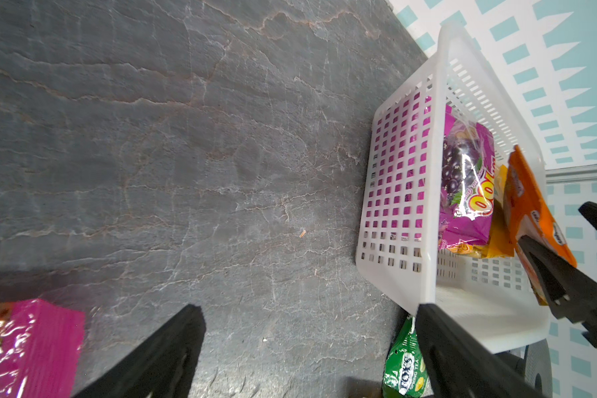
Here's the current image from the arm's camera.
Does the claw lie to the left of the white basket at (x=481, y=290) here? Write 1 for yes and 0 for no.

1

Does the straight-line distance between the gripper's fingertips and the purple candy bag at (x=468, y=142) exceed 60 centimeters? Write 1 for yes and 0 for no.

0

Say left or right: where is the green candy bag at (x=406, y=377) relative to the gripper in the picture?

right

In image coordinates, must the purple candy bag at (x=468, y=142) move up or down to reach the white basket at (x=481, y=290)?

down

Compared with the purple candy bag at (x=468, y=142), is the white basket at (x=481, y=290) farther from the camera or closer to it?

farther

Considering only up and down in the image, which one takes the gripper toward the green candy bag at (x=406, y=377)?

down

